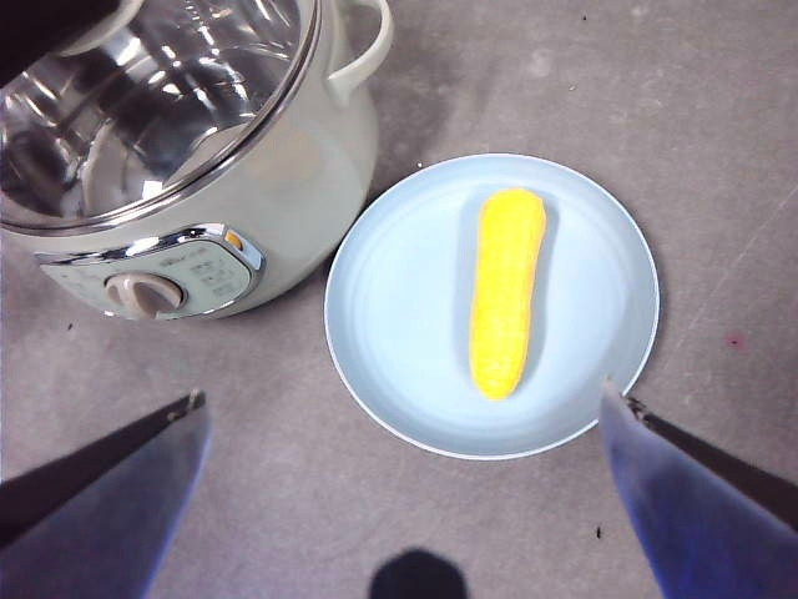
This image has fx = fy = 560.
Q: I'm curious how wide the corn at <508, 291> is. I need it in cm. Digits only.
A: 3.4
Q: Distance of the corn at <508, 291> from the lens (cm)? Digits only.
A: 32.3
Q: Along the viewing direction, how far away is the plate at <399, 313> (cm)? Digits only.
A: 36.9
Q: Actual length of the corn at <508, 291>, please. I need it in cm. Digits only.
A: 13.1
